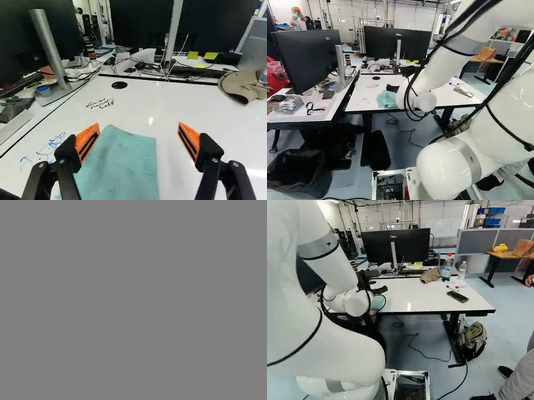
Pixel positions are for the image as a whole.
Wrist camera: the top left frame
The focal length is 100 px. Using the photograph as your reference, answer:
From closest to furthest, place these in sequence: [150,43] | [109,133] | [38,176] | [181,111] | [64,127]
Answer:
[38,176] < [109,133] < [64,127] < [181,111] < [150,43]

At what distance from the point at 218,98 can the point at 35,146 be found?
717 millimetres

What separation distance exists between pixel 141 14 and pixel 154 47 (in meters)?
0.194

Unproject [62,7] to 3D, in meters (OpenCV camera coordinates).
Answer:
(-0.406, -0.525, 0.512)

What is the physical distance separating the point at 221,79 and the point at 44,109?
0.979 meters

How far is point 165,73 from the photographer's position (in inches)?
25.50

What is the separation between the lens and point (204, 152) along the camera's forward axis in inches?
4.36

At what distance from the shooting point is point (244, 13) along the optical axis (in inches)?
17.79

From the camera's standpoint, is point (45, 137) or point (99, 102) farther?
point (99, 102)

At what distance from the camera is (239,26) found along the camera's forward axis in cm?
49.4

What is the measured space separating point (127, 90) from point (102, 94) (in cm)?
13.2

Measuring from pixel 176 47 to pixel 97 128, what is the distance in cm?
68.6

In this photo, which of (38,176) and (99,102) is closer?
(38,176)

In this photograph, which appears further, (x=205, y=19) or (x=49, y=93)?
(x=49, y=93)

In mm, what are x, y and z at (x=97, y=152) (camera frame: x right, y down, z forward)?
(-96, 117, 236)

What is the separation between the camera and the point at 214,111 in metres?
0.398

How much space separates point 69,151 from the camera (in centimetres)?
11.0

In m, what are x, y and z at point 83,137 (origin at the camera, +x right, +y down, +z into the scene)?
(-0.075, 0.046, 0.137)

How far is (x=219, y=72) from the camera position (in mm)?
651

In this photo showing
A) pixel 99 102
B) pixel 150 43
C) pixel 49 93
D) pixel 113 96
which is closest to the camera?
pixel 99 102

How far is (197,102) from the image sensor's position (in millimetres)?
446

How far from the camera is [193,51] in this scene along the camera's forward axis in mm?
630

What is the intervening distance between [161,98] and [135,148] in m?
0.281
